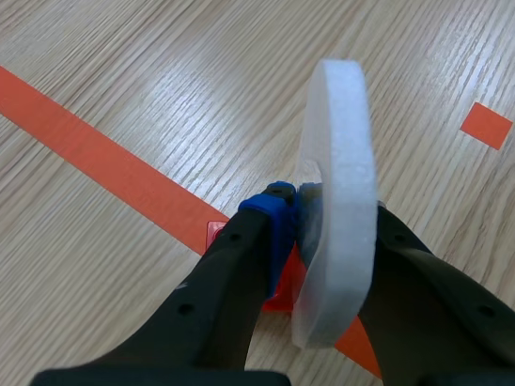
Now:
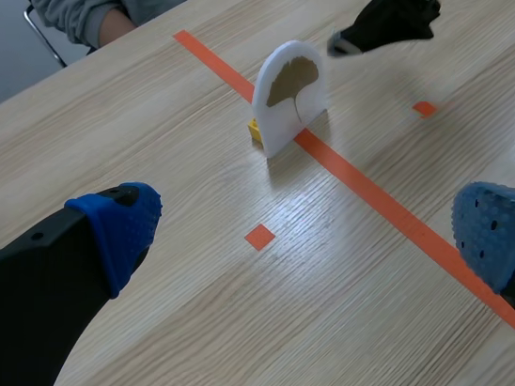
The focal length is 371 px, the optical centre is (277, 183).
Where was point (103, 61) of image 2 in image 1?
out of view
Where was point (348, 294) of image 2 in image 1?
out of view
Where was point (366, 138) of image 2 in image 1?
hidden
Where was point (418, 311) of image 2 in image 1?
out of view
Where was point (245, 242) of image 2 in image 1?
out of view
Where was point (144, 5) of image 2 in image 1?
out of view
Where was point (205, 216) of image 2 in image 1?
out of view
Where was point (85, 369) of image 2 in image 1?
out of view
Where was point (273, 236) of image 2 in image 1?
out of view
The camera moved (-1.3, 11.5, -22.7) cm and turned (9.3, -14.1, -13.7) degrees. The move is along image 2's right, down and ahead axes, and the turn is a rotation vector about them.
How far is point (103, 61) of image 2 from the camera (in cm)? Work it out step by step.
Same point in image 1: out of view, so can't triangulate
Estimated depth ≈ 47.9 cm
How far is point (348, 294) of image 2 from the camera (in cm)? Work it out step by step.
Same point in image 1: out of view, so can't triangulate
Estimated depth ≈ 28.8 cm
